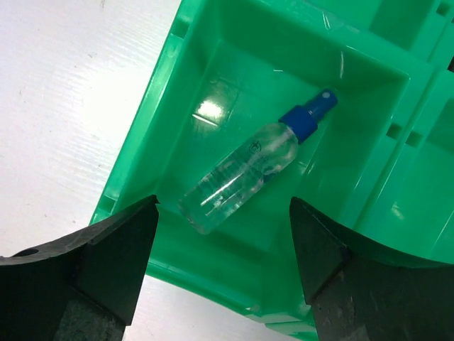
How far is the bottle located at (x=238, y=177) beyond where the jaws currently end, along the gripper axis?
about 2.8 cm
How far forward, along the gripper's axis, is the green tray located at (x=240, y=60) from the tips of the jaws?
about 10.6 cm
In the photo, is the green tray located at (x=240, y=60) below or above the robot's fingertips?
above
